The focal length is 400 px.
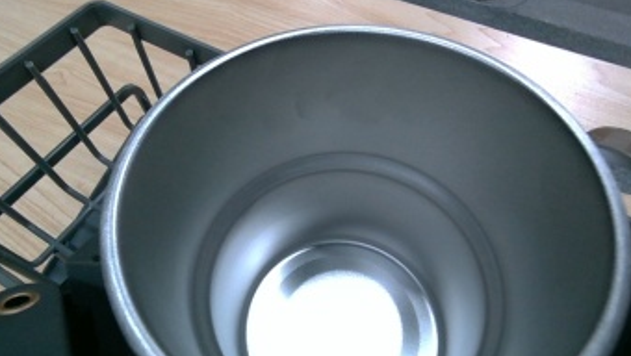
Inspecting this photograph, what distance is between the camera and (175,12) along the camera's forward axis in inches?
12.22

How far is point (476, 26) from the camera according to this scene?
302 mm

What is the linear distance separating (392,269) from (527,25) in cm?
147.1

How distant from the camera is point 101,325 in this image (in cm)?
7.0

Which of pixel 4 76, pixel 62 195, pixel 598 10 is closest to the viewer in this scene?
pixel 4 76

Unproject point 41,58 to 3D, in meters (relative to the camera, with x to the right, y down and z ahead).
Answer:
(-0.095, -0.042, 0.137)

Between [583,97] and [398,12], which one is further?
[398,12]

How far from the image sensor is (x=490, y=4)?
1374 millimetres

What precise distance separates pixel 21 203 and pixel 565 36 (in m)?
1.504

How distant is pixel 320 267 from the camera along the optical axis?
0.117 m

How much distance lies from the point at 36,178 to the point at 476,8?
1.485m

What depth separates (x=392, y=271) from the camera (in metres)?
0.114

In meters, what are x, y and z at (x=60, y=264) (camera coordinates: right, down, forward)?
(-0.117, 0.040, 0.182)

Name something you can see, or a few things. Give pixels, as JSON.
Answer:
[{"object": "steel cup", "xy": [370, 227]}]

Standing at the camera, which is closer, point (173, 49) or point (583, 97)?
point (173, 49)

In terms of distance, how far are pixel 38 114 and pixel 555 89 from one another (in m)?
0.337

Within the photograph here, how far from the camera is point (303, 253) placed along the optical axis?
11.8cm

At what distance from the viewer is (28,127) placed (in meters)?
0.248
